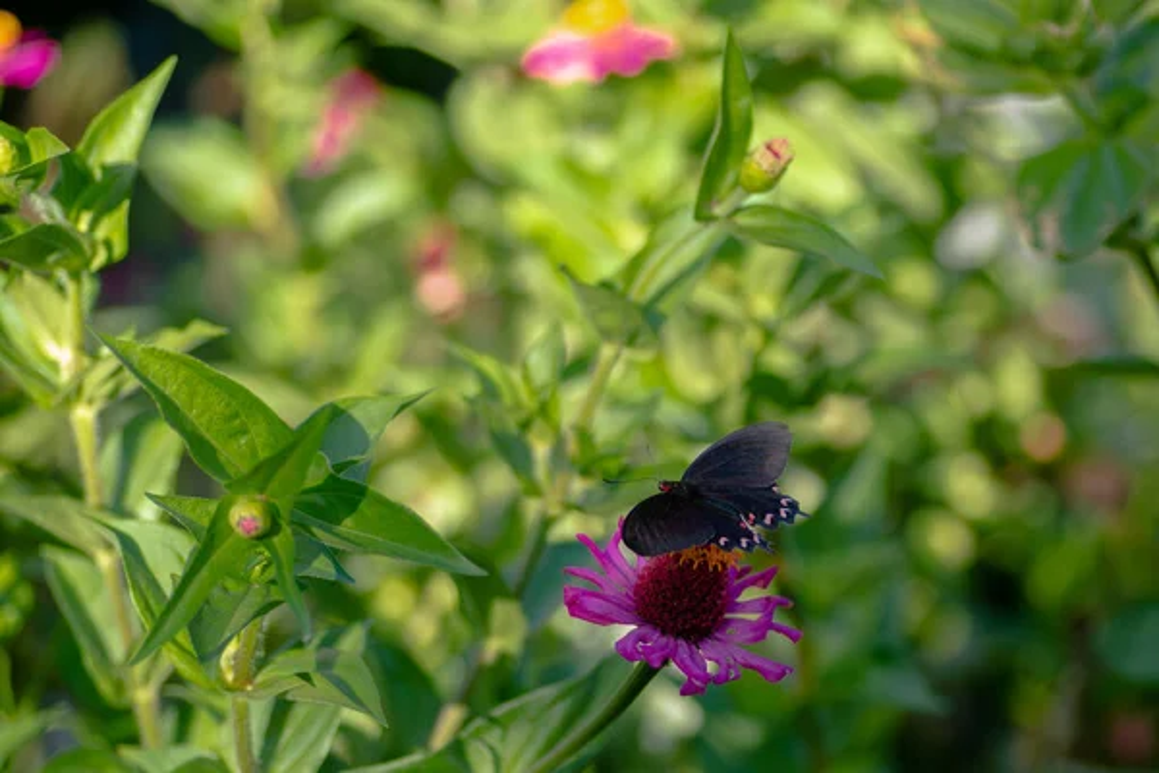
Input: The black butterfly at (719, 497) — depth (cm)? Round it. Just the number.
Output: 53
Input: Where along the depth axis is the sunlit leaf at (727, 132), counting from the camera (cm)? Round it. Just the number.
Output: 57
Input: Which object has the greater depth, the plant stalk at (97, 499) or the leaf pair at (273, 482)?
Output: plant stalk
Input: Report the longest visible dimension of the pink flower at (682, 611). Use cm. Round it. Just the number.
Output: 7
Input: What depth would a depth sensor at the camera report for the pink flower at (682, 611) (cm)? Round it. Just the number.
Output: 55
